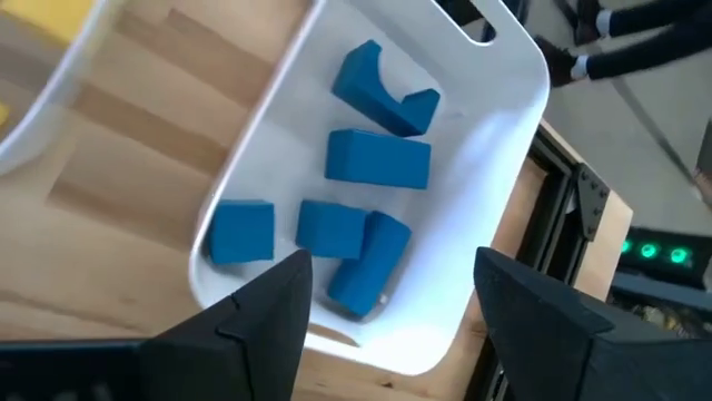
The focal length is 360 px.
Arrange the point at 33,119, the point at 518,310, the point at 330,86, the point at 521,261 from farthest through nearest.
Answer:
the point at 521,261, the point at 330,86, the point at 33,119, the point at 518,310

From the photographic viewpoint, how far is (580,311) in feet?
0.217

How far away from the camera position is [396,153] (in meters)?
0.219

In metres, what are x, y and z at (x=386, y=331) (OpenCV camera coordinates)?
(0.015, 0.075, 0.208)

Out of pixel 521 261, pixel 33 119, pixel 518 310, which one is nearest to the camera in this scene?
pixel 518 310

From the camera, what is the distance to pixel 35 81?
16.0cm

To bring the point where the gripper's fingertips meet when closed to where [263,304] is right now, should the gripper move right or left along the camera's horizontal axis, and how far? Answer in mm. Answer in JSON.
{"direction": "left", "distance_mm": 30}

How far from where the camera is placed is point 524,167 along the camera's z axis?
0.336 m

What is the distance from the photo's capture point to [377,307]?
22.8cm

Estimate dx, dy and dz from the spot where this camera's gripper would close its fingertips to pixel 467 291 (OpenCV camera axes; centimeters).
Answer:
(4.7, 2.9, 8.4)

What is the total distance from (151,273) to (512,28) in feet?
0.786

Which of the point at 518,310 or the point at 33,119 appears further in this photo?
the point at 33,119

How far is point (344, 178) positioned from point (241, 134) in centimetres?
6.4

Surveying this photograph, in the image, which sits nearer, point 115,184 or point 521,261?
point 115,184

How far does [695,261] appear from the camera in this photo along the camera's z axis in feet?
5.302

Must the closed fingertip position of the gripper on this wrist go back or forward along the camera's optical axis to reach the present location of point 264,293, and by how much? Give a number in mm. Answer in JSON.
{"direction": "back", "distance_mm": 34}

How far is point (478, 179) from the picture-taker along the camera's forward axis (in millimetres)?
223

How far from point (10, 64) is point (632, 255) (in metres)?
2.252

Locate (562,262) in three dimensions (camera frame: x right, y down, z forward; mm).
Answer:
(197, 59, 350)

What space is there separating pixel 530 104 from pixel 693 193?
3.483m

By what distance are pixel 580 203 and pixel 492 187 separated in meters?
0.191

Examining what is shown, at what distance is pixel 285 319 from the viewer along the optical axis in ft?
0.256

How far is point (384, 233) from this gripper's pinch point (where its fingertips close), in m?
0.116

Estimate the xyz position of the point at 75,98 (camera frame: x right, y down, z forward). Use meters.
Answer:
(-0.135, -0.049, 0.168)

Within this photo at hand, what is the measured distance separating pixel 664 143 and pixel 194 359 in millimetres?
3185

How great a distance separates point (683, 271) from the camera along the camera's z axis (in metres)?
1.615

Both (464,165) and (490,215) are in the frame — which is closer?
(490,215)
